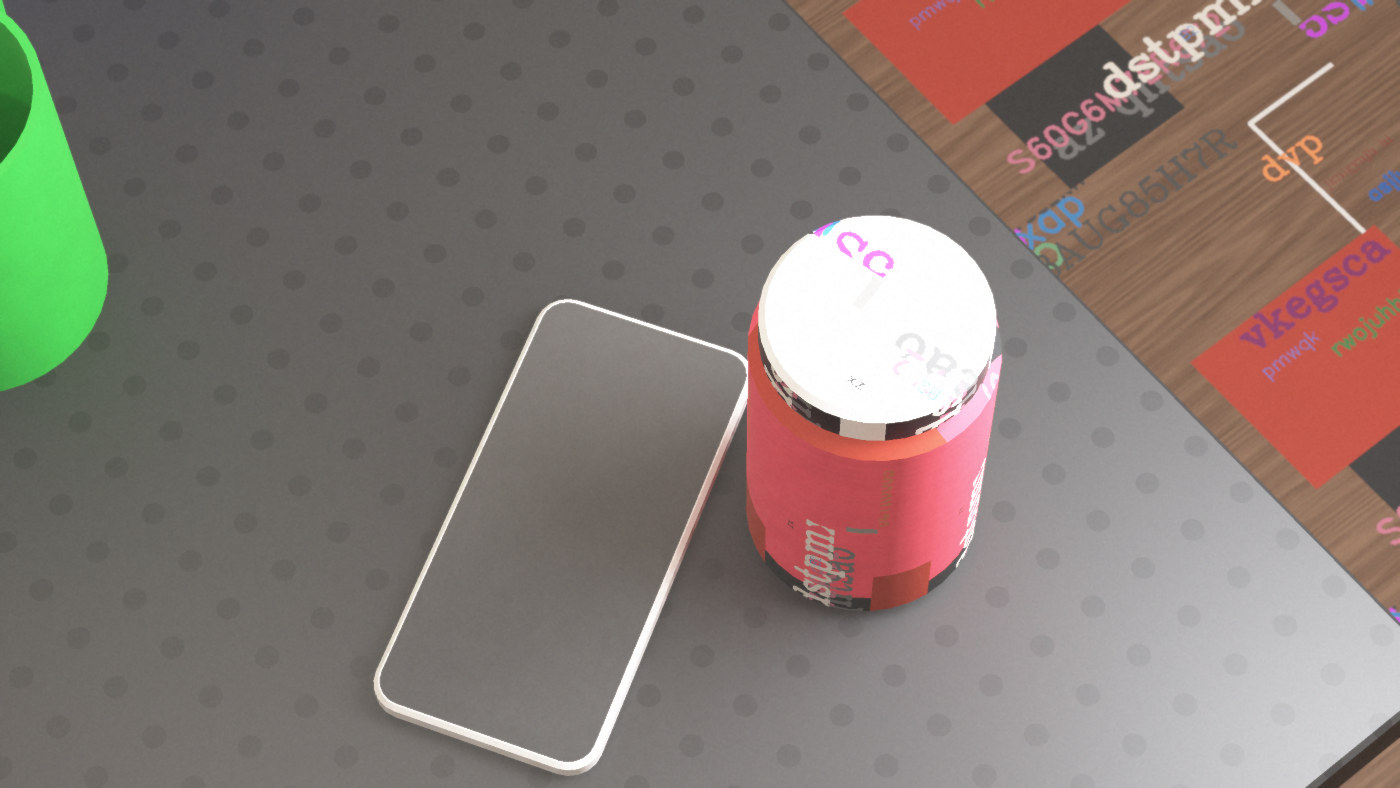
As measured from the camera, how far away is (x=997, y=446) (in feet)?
3.380

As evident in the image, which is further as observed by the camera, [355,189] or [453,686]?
[355,189]

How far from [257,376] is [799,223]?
0.631 feet

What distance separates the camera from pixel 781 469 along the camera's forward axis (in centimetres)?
93.3

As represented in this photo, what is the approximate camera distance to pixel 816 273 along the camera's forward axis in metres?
0.908

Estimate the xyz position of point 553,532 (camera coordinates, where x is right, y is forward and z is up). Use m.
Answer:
(-0.048, 1.008, -0.045)

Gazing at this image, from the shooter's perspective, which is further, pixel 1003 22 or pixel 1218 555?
pixel 1003 22

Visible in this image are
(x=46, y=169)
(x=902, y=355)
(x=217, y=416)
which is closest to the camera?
(x=902, y=355)

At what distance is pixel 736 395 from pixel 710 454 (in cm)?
2.4

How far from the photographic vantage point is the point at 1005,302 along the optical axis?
1056 millimetres

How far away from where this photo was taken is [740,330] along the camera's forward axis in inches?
41.41

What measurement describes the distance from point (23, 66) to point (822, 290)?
0.904 feet

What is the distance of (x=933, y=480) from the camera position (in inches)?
36.33

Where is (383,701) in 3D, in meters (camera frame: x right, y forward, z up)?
(-0.100, 0.982, -0.097)

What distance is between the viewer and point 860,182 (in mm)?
1079

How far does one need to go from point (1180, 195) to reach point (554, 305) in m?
0.872

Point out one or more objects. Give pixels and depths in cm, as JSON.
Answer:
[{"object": "jar", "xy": [869, 411], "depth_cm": 88.7}]

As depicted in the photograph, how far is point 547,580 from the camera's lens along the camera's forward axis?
1000 mm
